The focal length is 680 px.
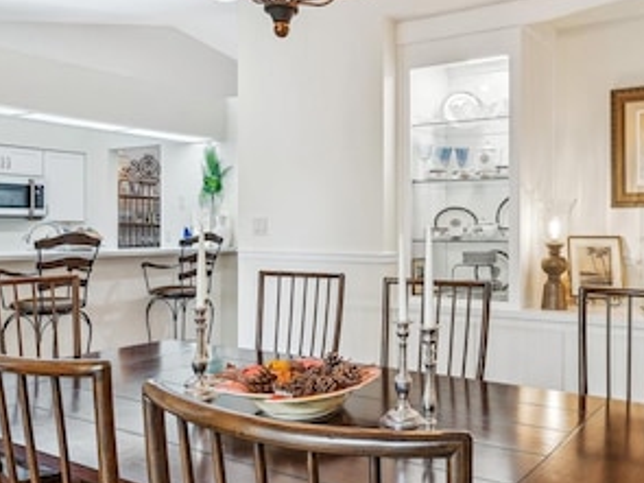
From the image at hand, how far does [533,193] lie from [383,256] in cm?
84

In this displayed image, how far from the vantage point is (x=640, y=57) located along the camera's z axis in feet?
10.3

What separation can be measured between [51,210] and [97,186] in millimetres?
559

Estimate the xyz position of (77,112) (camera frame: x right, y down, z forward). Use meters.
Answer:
(-2.07, -1.12, 6.20)

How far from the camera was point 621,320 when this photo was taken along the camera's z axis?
2.88 metres

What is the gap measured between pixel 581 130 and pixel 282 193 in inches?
66.4

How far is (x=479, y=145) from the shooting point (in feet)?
11.2

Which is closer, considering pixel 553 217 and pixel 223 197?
pixel 553 217

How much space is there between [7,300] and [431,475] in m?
4.35

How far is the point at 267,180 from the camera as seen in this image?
4013 mm

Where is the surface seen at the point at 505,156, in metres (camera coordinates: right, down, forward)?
(0.92, -0.43, 3.30)

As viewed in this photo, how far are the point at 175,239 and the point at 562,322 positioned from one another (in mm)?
5962

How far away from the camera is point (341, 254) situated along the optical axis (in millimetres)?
3694

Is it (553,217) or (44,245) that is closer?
(553,217)

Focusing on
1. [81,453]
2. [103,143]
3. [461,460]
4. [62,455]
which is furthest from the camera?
[103,143]

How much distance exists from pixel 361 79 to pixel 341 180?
0.54 m

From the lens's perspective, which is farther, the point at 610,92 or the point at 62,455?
the point at 610,92

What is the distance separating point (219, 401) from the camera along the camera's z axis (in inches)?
74.7

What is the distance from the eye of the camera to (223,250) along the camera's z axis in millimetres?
6652

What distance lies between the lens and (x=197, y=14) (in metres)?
6.09

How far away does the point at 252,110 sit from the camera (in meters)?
4.07

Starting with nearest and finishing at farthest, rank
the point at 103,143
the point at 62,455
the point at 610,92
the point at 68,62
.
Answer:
1. the point at 62,455
2. the point at 610,92
3. the point at 68,62
4. the point at 103,143

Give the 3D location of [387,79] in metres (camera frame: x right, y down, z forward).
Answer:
(0.36, -0.85, 3.54)
